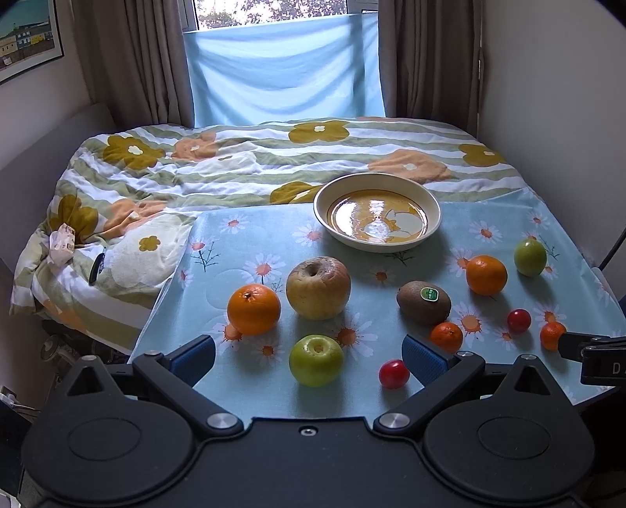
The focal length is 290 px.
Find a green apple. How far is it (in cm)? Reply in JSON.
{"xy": [316, 360], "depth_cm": 25.6}
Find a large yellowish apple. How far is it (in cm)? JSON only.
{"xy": [318, 288], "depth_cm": 29.8}
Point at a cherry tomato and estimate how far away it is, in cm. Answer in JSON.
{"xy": [393, 374], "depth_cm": 25.8}
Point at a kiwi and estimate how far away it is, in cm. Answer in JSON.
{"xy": [423, 303], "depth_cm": 30.2}
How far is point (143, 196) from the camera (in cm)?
98.2
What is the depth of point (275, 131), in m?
1.189
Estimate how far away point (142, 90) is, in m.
1.213
